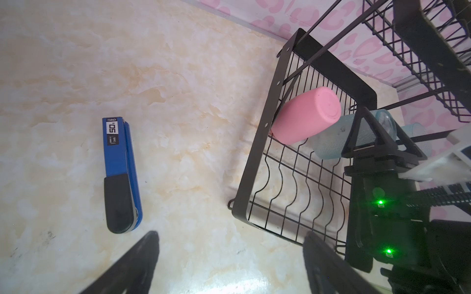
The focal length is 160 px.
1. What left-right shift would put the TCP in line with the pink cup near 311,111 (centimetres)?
13cm to the right.
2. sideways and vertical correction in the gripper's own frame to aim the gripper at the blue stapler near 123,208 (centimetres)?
12cm to the left; 6cm down.
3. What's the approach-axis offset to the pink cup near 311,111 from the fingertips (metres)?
0.19m.
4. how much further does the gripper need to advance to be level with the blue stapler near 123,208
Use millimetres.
83mm.
